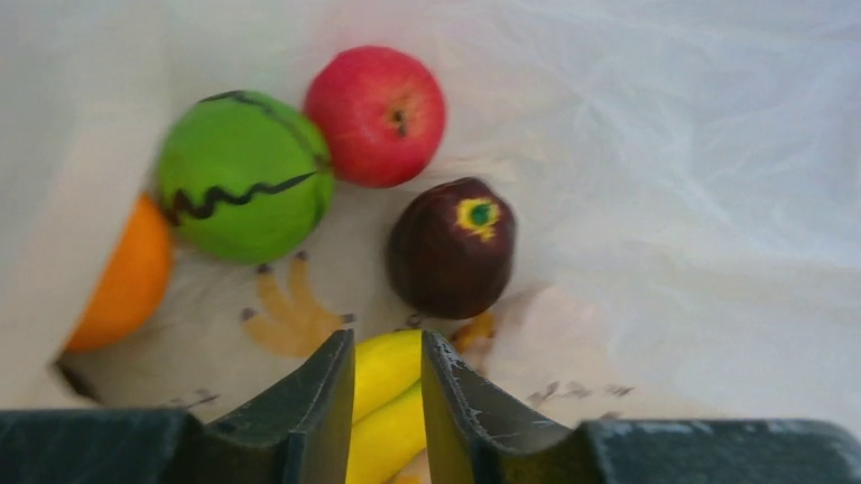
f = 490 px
<question>Which of the image's two halves, left or right, should you print if you want the orange at (132, 285) out of the print?
A: right
B: left</question>
<answer>A: right</answer>
<question>If the camera image were flipped horizontally, on which side of the orange at (132, 285) would the yellow fruit at (387, 439) appear, right or left?
A: right
B: left</question>
<answer>B: left</answer>
